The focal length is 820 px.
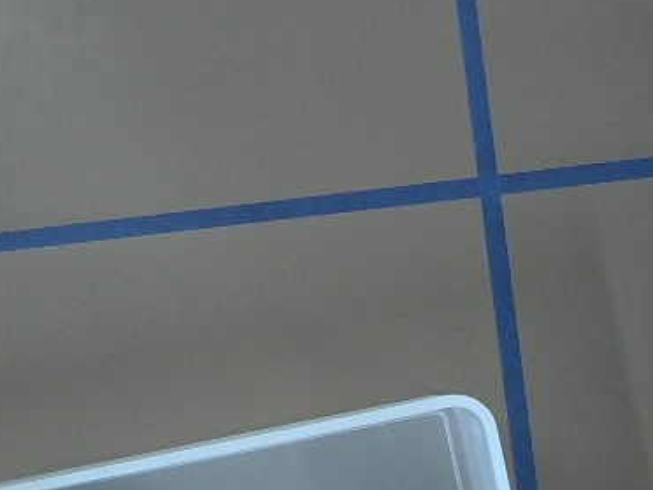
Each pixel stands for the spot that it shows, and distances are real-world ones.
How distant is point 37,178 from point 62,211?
0.022 meters

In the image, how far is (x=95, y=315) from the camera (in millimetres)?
420

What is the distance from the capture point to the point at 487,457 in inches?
11.82

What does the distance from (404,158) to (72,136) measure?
17.3 centimetres

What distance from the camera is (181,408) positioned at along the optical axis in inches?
16.21

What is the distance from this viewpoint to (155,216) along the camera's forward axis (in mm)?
421

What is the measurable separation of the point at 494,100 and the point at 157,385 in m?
0.222

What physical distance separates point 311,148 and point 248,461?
159 mm

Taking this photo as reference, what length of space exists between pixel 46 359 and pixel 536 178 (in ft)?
0.864

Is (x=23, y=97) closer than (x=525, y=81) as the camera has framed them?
No

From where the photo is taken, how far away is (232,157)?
420 millimetres

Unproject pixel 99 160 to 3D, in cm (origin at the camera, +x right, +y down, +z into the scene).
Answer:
(-11.8, -4.4, 42.7)

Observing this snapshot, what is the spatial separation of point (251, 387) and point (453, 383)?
0.100 metres

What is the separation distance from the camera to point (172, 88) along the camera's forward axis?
0.426 meters

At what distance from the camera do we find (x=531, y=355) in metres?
0.395

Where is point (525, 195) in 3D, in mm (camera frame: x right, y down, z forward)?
(99, -24, 402)

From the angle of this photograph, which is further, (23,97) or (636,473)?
(23,97)

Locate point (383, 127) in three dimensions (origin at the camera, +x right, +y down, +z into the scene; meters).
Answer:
(0.029, -0.060, 0.412)

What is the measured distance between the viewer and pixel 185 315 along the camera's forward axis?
415mm

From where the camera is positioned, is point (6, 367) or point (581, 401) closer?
point (581, 401)

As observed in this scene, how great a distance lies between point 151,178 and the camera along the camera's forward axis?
42.3cm
